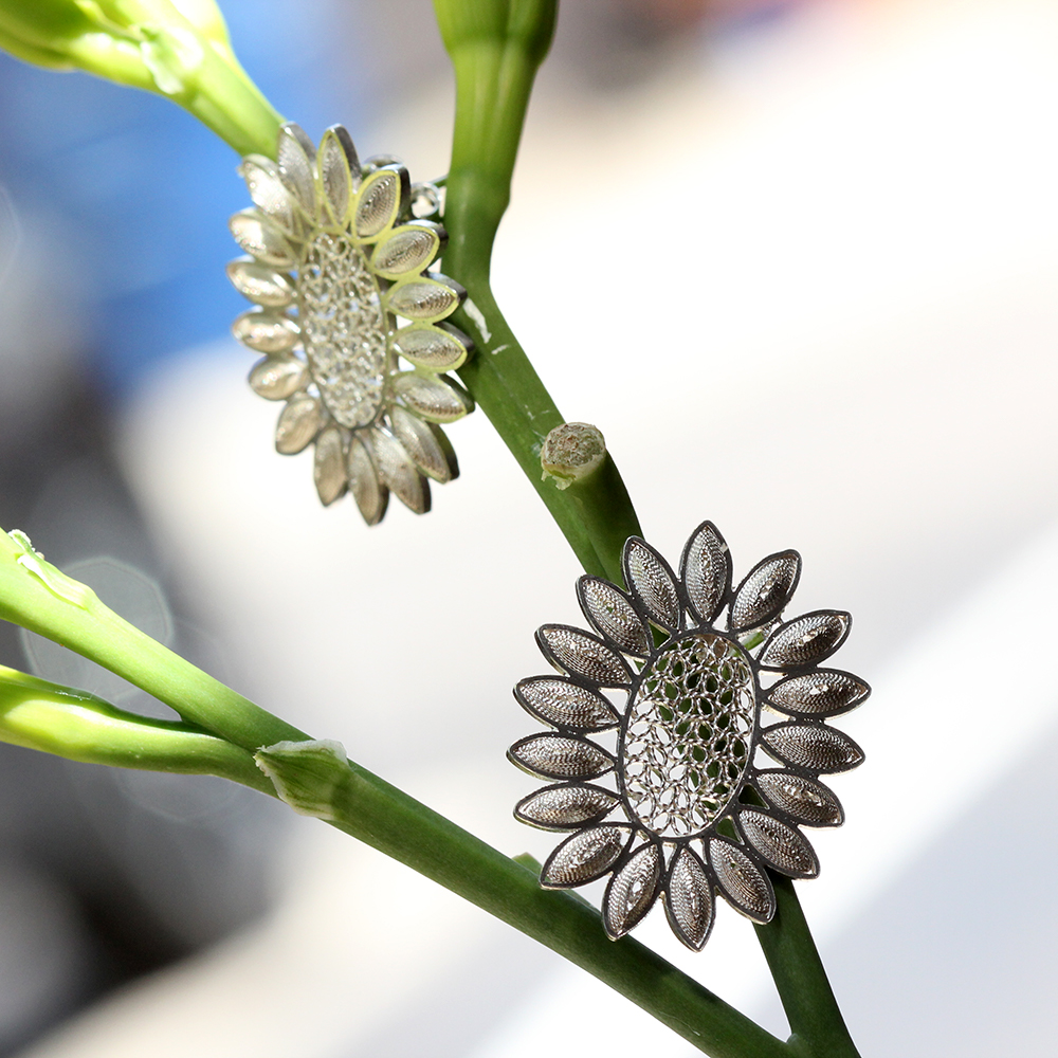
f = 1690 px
As far as I can tell, the oval filigree center near <688, 735> is 14.5cm from the camera.
As far as I can tell, the flower-shaped earring near <689, 737> is 14.5cm from the camera.
As far as I can tell, point <668, 790> is 14.5cm from the camera.
As far as I can tell, the silver petal near <690, 899> is 14.4cm from the camera.
As far as I can tell, the dark oxidized silver petal near <560, 756> is 14.4cm from the camera.
As far as I can tell, point <788, 677> is 14.3cm from the camera.
Point <759, 655> appears at a camera distance of 14.4cm.
